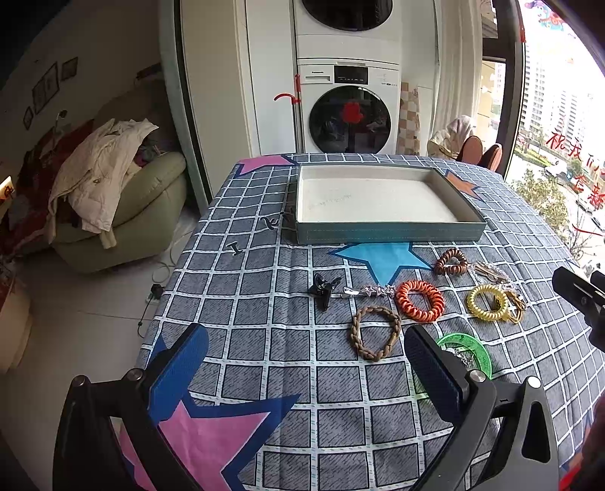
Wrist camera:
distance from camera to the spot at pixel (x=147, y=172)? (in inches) Approx. 31.8 in
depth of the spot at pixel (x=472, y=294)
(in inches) Approx. 8.8 in
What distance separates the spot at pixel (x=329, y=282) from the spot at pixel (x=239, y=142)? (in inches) Approx. 39.9 in
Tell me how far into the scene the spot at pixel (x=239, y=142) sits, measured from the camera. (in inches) Approx. 39.6 in
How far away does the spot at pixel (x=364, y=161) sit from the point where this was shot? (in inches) Approx. 20.6 in
